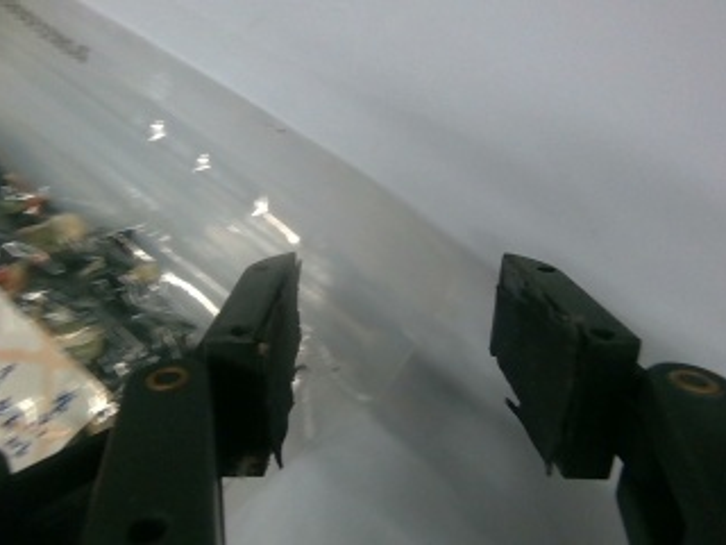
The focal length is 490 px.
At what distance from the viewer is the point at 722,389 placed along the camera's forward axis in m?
0.067

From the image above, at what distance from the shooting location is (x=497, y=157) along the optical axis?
14.1 centimetres

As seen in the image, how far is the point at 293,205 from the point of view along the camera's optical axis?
140 mm

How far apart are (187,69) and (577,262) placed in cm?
13.3

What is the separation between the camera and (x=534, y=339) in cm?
8.3

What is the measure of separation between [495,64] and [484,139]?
0.027 metres

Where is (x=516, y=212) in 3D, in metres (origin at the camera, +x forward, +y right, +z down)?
(0.135, 0.041, -0.016)

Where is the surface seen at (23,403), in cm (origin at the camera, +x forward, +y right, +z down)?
(10.5, -7.5, 2.9)

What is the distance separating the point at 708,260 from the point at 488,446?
74 mm

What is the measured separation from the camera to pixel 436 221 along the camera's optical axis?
0.135 m

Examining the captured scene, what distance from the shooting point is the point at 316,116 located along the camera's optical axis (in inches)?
5.87

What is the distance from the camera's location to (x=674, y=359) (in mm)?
120

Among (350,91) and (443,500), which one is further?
(350,91)

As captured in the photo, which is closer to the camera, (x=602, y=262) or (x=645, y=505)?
(x=645, y=505)

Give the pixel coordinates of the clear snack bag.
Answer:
(17, 273)

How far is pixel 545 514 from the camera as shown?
111mm

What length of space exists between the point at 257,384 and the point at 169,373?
0.012 m

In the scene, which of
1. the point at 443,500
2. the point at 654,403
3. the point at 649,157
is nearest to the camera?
the point at 654,403
